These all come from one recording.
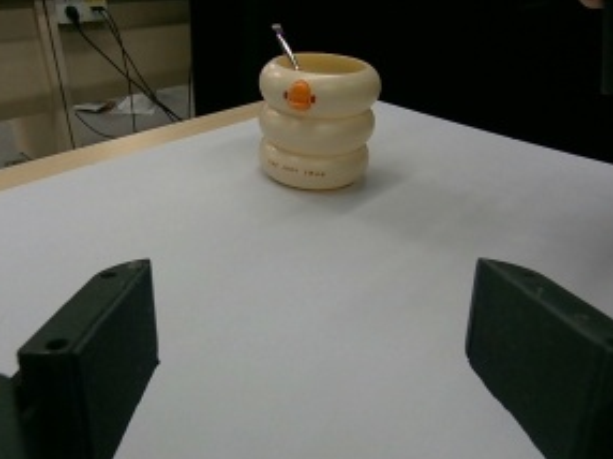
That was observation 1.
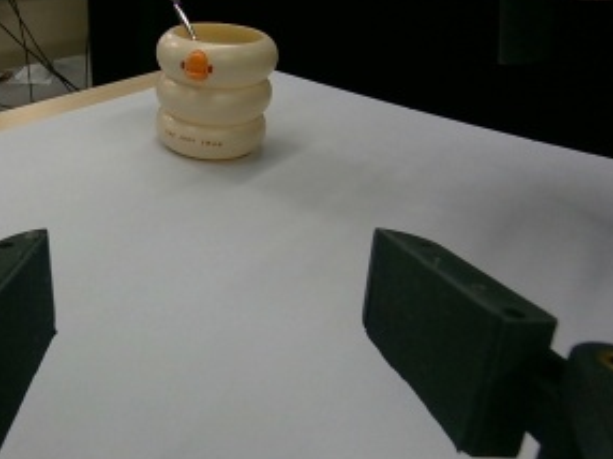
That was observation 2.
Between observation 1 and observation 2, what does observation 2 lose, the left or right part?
left
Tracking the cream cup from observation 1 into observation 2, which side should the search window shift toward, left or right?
left
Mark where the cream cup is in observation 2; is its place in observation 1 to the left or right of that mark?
right
